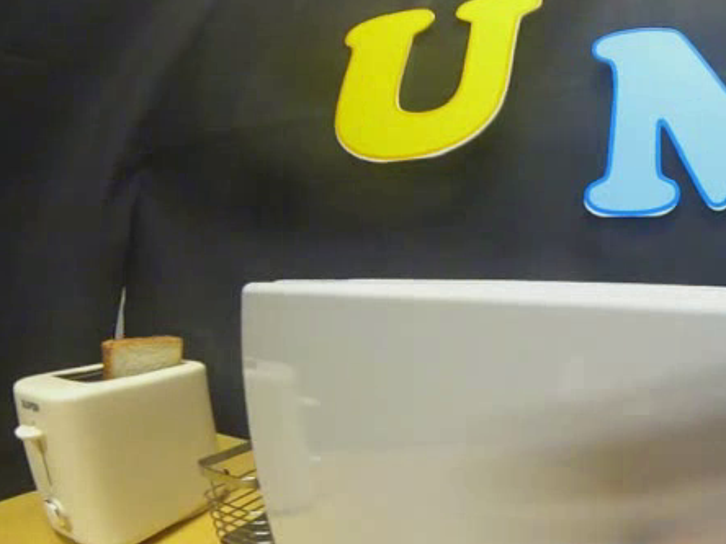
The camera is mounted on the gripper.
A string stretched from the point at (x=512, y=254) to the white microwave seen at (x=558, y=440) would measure 492 mm.
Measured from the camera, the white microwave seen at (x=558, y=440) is 136 mm away.
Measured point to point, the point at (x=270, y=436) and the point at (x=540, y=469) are 179 mm apart.
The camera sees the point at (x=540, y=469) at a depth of 140 mm.
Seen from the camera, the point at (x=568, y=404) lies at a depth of 134 mm.
